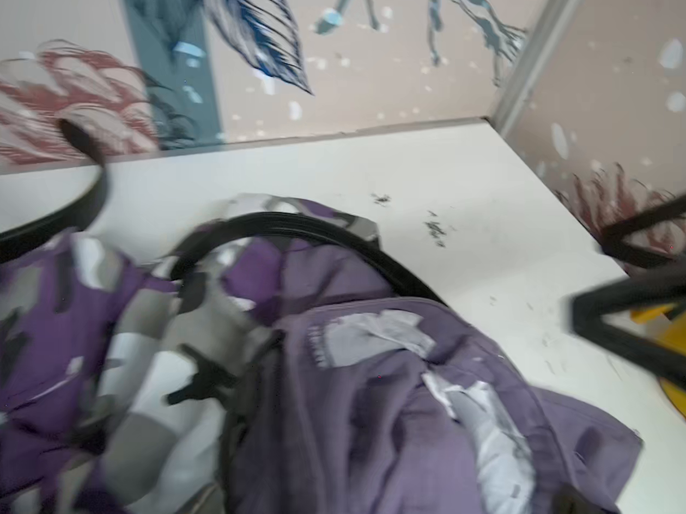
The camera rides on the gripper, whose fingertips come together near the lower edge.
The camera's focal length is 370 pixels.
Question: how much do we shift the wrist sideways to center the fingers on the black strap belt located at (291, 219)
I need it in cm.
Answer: 8.9 to the left

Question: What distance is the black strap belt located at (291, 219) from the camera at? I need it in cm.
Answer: 36.2

